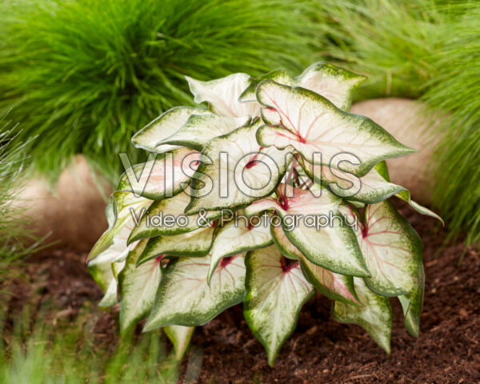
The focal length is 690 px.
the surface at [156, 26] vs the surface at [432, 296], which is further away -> the surface at [156, 26]
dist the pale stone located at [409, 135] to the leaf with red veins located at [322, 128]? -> approx. 50.2 centimeters
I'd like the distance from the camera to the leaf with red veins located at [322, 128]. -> approx. 72.5 centimeters
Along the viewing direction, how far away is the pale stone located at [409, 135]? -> approx. 118.3 centimeters
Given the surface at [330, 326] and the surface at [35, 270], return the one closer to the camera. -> the surface at [330, 326]
